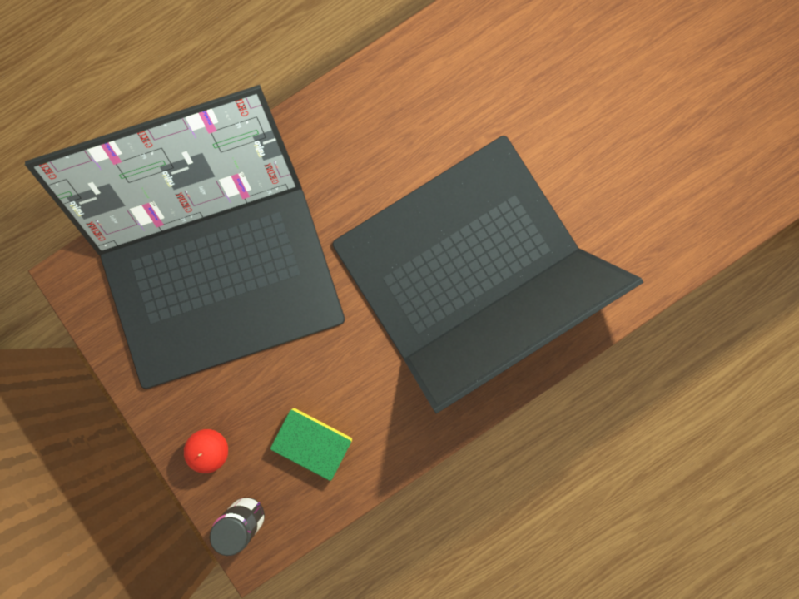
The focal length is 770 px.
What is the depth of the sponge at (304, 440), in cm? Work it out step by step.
Physical span ≈ 11.3 cm
Edge pixels: (280, 428), (341, 460)
Span in the image = √((341 - 280)² + (460 - 428)²) = 69 px
Depth = focal length · physical span / span in the image = 770 · 11.3 / 69 = 126.1 cm
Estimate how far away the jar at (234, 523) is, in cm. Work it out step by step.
Physical span ≈ 5.6 cm
Edge pixels: (223, 513), (250, 539)
Span in the image = √((250 - 223)² + (539 - 513)²) = 37 px
Depth = focal length · physical span / span in the image = 770 · 5.6 / 37 = 116.5 cm
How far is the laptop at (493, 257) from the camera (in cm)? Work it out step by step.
Physical span ≈ 34.7 cm
Edge pixels: (384, 327), (558, 217)
Span in the image = √((558 - 384)² + (327 - 217)²) = 206 px
Depth = focal length · physical span / span in the image = 770 · 34.7 / 206 = 129.7 cm
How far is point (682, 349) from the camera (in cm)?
200.2
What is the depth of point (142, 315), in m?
1.281
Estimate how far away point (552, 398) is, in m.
1.996
